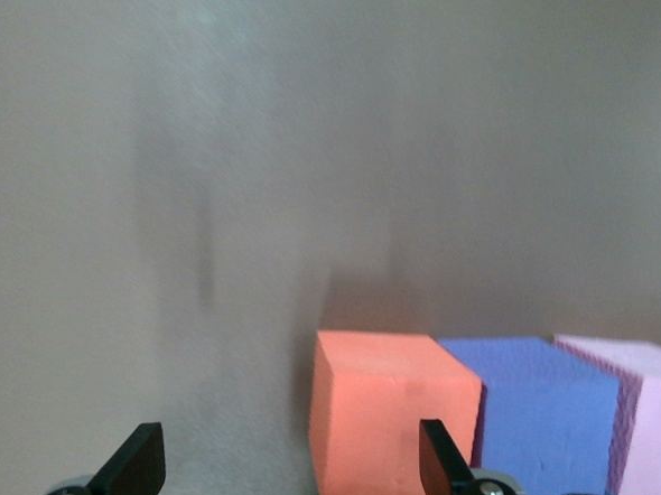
1. What's the spacing between the jaw tips and the pink block at (643, 453)?
Something like 158 millimeters.
